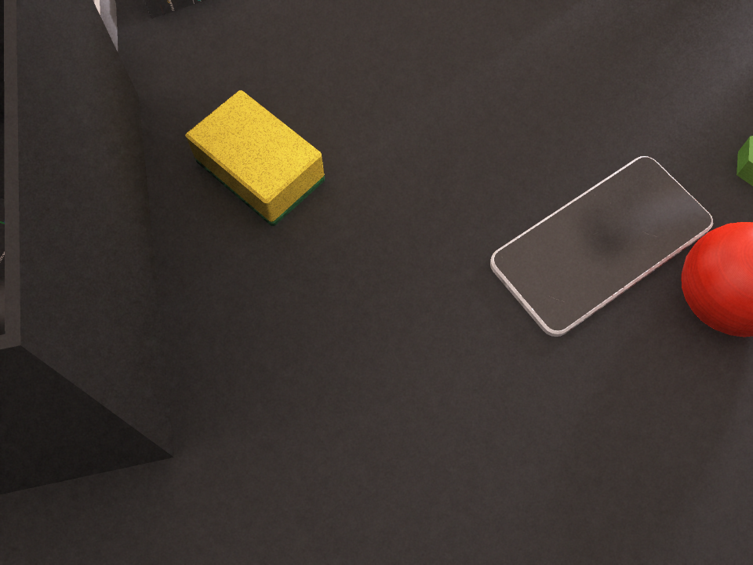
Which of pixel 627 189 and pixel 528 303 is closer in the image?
pixel 528 303

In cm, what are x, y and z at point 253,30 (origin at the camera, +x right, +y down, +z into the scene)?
(-10.5, -21.6, 62.3)

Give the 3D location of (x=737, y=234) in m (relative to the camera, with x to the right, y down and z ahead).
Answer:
(0.231, -0.031, 0.465)

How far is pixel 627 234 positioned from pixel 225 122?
0.307 metres

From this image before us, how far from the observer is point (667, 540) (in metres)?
0.451

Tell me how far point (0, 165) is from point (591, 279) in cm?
45.7

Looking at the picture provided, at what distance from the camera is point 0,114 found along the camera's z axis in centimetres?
57.4

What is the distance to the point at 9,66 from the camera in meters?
0.329

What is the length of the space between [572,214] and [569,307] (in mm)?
75

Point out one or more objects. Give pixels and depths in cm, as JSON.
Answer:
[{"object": "phone", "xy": [600, 245], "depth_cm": 52.6}]

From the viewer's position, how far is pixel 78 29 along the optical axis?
1.474ft

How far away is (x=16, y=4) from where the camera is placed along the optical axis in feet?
1.133

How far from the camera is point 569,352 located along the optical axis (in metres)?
0.502

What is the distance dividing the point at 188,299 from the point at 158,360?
0.179 ft

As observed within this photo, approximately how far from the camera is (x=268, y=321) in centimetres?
51.3

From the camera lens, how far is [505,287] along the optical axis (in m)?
0.522

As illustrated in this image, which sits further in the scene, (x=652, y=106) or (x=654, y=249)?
(x=652, y=106)
